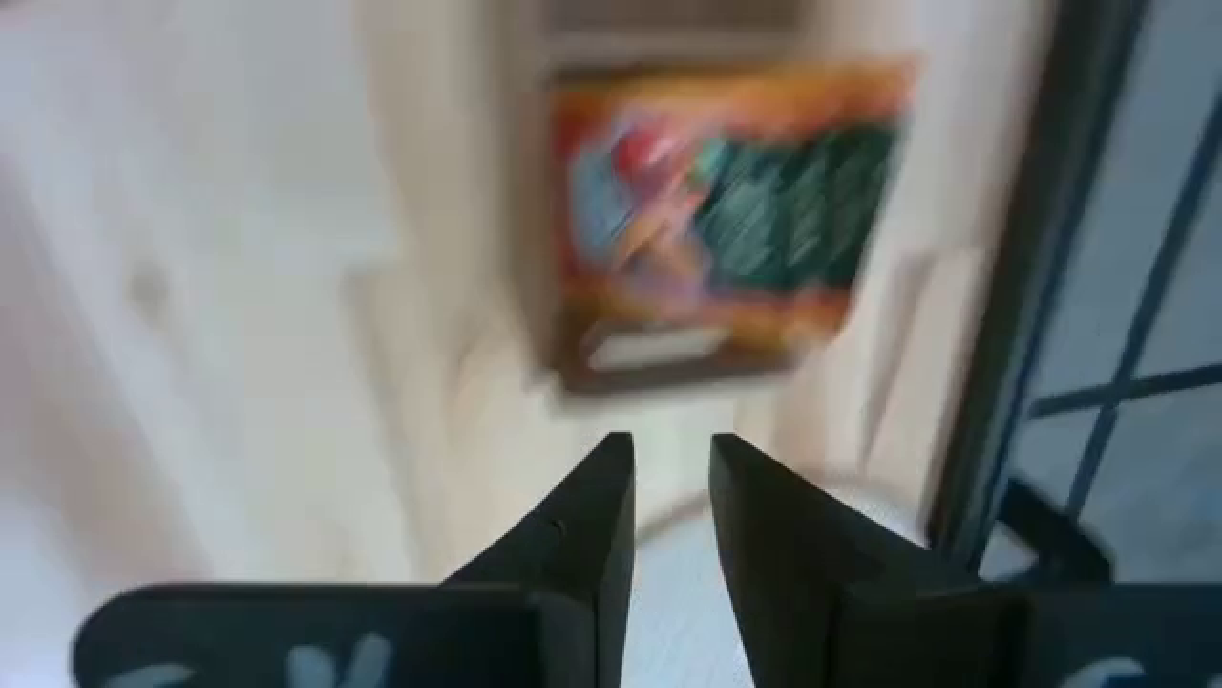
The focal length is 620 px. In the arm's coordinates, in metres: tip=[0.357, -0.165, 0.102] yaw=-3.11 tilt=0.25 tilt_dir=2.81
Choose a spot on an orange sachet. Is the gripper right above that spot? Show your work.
Orange sachet: at (734, 201)
Where the gripper would land: (596, 309)
Offset right in the image ≈ 0.035 m
Offset up in the image ≈ 0.029 m
Image right, in the arm's axes = (cos(yaw), sin(yaw)) = (cos(-3.11), sin(-3.11)) = (-1.000, -0.032)
Image up, in the arm's axes = (-sin(yaw), cos(yaw)) = (0.032, -1.000)
Move = offset right · image right + offset up · image up = 0.035 · (-1.000, -0.032) + 0.029 · (0.032, -1.000) = (-0.034, -0.030) m
New position = tip + move = (0.357, -0.165) + (-0.034, -0.030) = (0.323, -0.195) m
Length of the move = √((-0.034)² + (-0.030)²) = 0.045 m
Lined up (within 0.02 m)? 0.045 ≥ 0.02, so no
